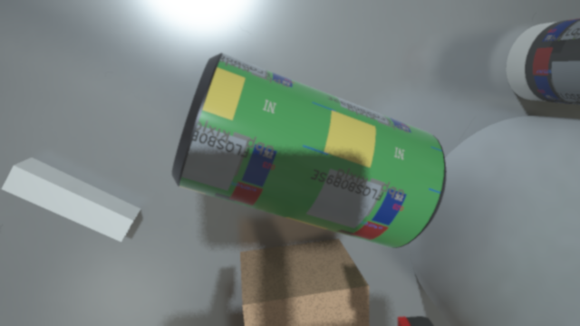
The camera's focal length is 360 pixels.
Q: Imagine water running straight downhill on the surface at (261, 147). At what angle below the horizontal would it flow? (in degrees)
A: 4
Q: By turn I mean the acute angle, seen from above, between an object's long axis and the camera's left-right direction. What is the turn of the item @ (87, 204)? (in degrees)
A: 32
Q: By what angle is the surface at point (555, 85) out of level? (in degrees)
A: 90
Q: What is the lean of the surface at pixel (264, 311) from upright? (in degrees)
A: 90
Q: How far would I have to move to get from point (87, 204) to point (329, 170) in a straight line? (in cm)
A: 13.0
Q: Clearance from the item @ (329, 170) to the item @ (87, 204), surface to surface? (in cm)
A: 3.9
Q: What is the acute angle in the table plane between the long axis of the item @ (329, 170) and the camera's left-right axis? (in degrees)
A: 21
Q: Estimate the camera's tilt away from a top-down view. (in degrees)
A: 17
